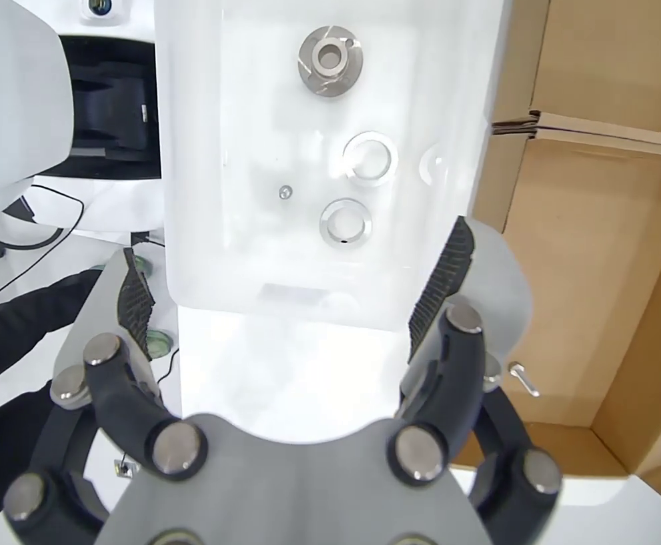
Operator: closest to cam between the point at (565, 163) and the point at (643, 333)?
Robot: the point at (565, 163)
Operator: Find the distance between the point at (339, 260) and the camera.
Robot: 333 millimetres
Operator: Identify the one closer to the camera: the point at (3, 159) or the point at (205, 326).
Robot: the point at (3, 159)
Operator: For this image, determine the depth of the point at (313, 262).
Robot: 335 millimetres
Operator: Need depth of the point at (275, 170) from the camera.
Robot: 297 millimetres
Operator: How far is the point at (565, 163) to the point at (275, 170)?
Robot: 268 millimetres
